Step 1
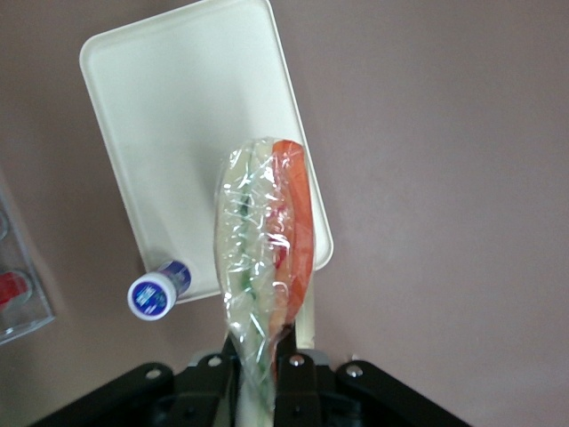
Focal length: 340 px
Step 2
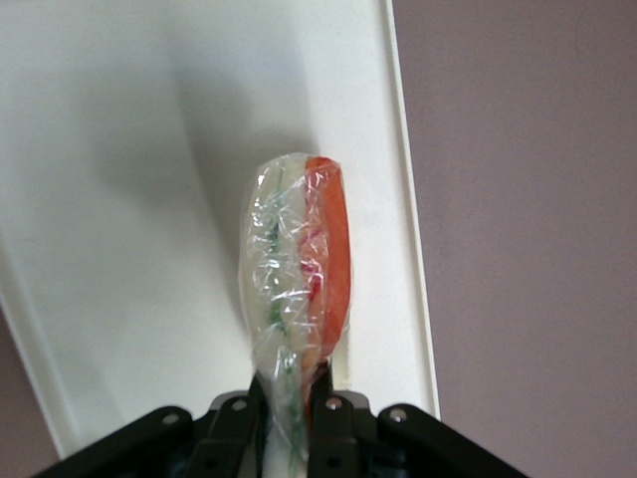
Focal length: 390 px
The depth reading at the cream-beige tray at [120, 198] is 23.5cm.
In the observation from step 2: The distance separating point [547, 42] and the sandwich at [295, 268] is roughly 20.7cm.
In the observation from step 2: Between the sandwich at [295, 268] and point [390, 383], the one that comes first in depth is the sandwich at [295, 268].
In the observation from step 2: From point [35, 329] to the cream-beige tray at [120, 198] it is 11.1cm.
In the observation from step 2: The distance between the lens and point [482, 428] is 27.9cm.
